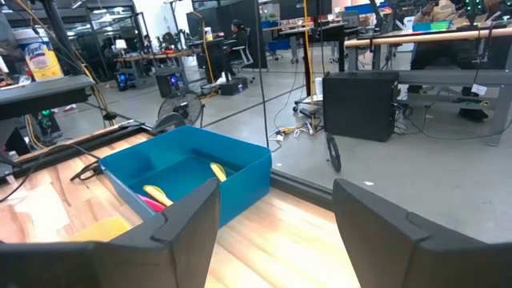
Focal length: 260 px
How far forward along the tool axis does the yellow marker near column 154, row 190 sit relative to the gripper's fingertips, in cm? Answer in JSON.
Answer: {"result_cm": 28}
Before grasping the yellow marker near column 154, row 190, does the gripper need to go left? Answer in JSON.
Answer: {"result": true}
